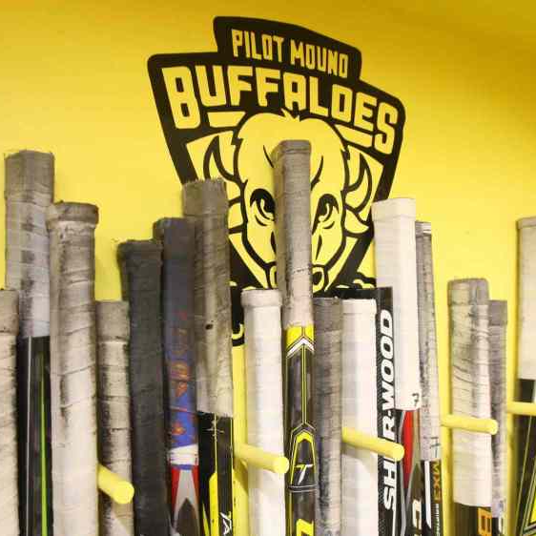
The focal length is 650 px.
Question: what depth is the yellow dowel rod at x=374, y=444 at
Answer: 579 mm

Question: Please estimate how far point x=371, y=253 lies from the white stick shaft at x=72, y=369.
Answer: 391 mm

Question: Okay, point x=452, y=176 versus the white stick shaft at x=72, y=369: which one's closer to the camera?
Answer: The white stick shaft at x=72, y=369

Question: Can you measure point x=452, y=176 to the yellow dowel rod at x=374, y=444?
Answer: 391 mm

Question: Point x=334, y=120 is less than 1000 mm from camera, true? Yes or no?
Answer: Yes

Question: Report the point-to-point distance between point x=319, y=28 and point x=334, y=120.
Answer: 98 mm

Question: Estimate the camera's range to point x=319, y=28.
Answer: 692 mm

